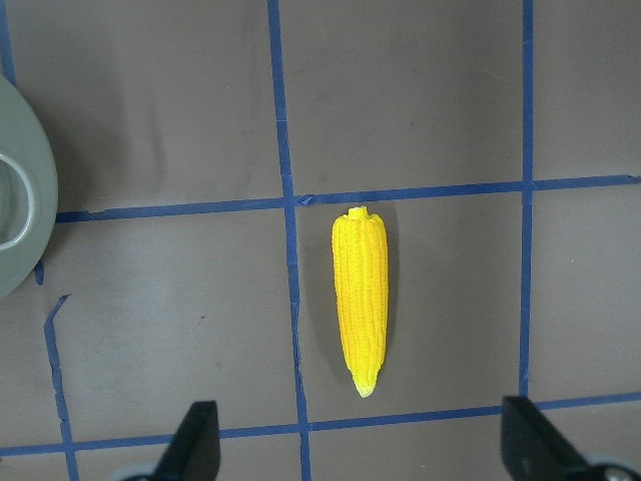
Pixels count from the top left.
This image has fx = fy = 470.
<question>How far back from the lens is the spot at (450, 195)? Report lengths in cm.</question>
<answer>It's roughly 46.4 cm from the lens.</answer>
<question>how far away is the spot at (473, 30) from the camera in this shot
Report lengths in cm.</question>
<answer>43.5 cm from the camera.</answer>
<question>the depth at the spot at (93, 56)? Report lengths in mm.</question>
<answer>The camera is 421 mm from the spot at (93, 56).</answer>
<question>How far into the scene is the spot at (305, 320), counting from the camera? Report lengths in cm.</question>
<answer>About 48.1 cm.</answer>
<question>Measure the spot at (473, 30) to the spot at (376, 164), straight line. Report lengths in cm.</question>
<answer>Around 15.3 cm, point to point.</answer>
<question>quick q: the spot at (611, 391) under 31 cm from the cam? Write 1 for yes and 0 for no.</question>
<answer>0</answer>
